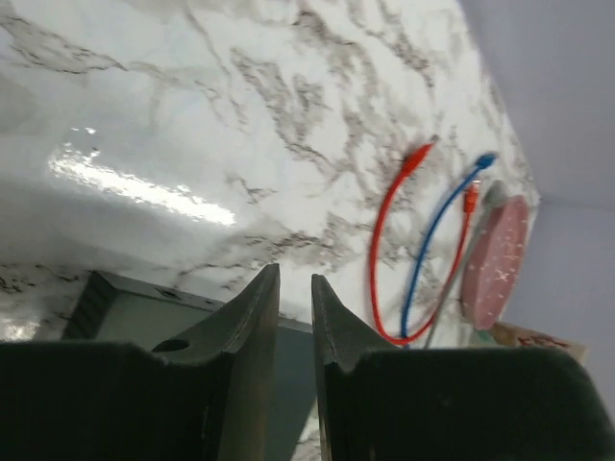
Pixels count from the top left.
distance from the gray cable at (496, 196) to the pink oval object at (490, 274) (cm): 13
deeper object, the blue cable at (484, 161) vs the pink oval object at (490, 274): pink oval object
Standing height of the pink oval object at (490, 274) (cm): 2
